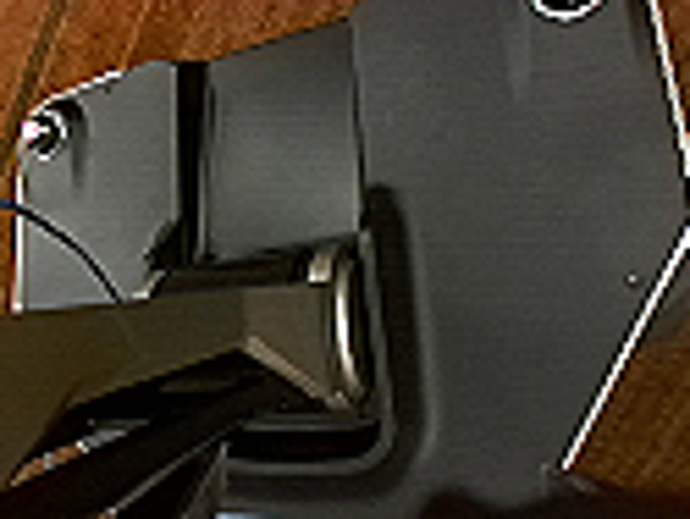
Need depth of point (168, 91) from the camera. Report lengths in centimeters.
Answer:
Around 50.9 centimeters.
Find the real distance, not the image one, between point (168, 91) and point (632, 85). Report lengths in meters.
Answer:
About 0.416 meters.
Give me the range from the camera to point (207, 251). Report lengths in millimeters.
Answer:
Close to 503 millimeters.
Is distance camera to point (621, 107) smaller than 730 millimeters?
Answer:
yes
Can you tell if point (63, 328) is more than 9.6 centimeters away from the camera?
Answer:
yes
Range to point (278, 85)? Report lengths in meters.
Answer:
Its depth is about 0.508 meters.
